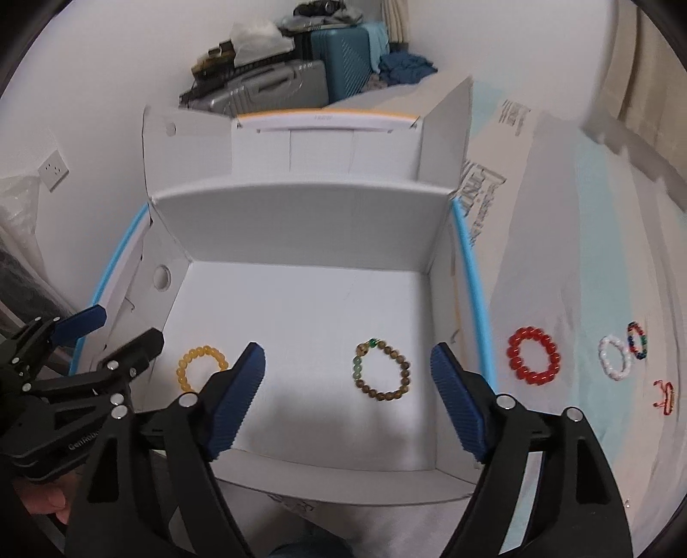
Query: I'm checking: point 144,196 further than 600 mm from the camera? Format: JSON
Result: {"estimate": false}
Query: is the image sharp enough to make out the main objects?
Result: Yes, the main objects are clear enough to make out.
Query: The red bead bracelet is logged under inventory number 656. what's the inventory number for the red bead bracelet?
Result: The red bead bracelet's inventory number is 656.
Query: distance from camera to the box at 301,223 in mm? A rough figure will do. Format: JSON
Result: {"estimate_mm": 263}
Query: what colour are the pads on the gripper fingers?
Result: The finger pads are dark blue.
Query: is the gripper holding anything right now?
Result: No, nothing
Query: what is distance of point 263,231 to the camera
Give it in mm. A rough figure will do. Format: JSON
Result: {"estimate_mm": 275}
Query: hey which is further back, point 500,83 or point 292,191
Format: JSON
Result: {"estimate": "point 500,83"}
